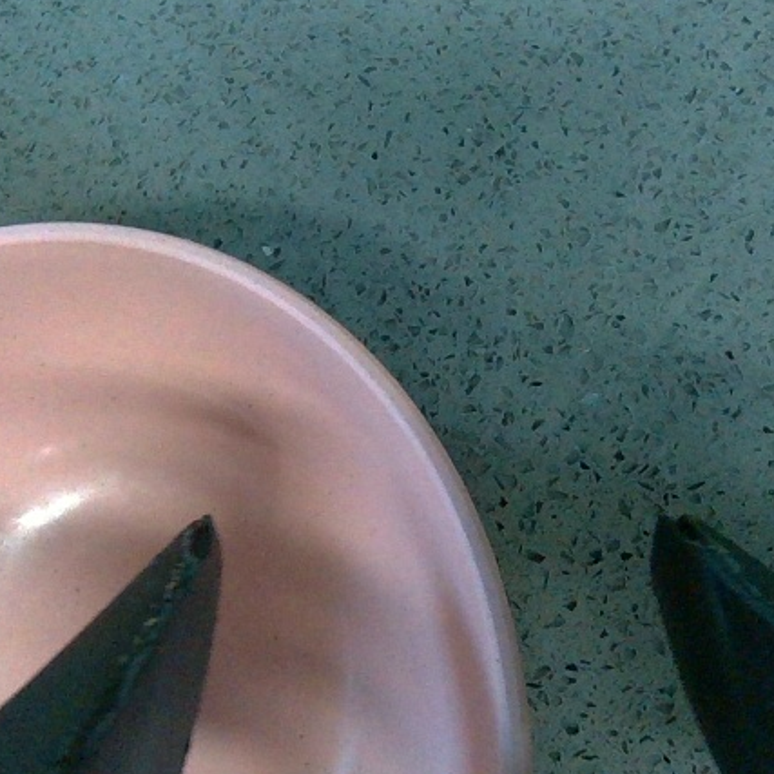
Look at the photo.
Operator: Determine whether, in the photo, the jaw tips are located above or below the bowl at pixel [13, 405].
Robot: below
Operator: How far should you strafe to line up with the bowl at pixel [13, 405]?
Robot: 7.1 cm left
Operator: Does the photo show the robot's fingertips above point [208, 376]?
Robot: no
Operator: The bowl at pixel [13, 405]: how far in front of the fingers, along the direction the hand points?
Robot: 3.6 cm
